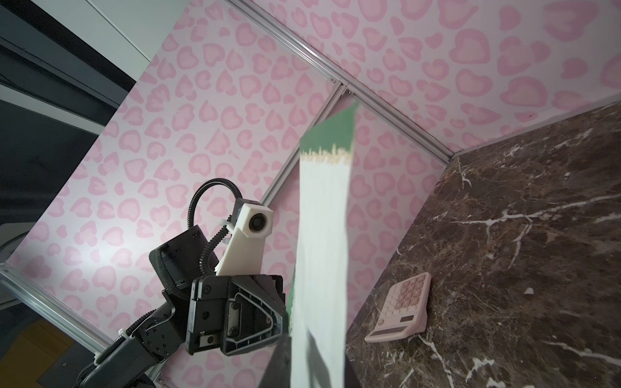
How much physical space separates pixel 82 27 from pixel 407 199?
7.366 ft

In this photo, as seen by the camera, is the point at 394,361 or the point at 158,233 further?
the point at 158,233

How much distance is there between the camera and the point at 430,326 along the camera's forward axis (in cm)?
38.6

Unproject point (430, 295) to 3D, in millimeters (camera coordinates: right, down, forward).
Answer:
(223, 178, 429)

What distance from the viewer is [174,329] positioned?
11.05 inches

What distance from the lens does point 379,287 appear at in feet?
1.999

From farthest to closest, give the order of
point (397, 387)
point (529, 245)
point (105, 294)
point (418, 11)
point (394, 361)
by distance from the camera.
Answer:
point (105, 294)
point (418, 11)
point (394, 361)
point (397, 387)
point (529, 245)

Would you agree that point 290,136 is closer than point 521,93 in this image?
No

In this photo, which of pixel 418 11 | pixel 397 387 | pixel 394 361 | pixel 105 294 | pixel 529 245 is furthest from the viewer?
pixel 105 294

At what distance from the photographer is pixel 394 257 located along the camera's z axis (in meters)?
0.631

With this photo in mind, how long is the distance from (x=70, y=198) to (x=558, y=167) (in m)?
1.175

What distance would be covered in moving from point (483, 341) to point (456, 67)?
474 mm

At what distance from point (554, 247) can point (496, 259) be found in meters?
0.072

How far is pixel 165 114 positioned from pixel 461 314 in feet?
2.932

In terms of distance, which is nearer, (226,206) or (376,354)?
(376,354)

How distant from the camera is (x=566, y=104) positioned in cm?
41.2

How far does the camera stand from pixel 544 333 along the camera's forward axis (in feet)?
0.808

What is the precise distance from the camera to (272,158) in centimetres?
73.5

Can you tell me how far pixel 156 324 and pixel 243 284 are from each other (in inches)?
6.49

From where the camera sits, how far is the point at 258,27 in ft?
2.475

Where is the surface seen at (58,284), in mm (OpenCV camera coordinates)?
(-770, 257, 680)

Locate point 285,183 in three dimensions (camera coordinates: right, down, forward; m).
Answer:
(-0.079, -0.030, 0.730)

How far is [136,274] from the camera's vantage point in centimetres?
69.3
